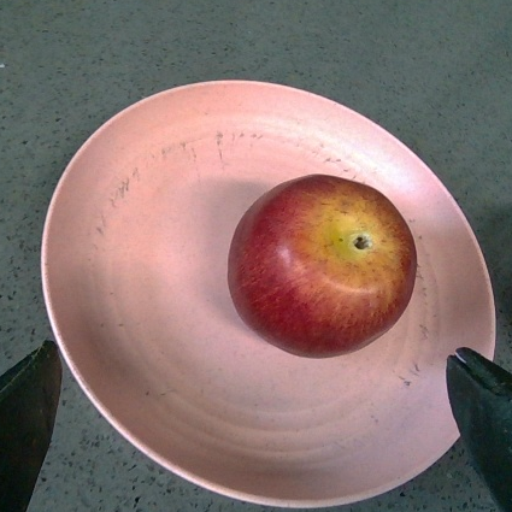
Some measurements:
Input: Is the apple over 160 mm across? (Y/N)
Output: N.
Input: For the apple at (x=322, y=259) to reach the location of the plate at (x=258, y=423), what distances along the camera's left/right, up/down and forward/back are needed?
Output: 21 mm left, 73 mm down, 31 mm forward.
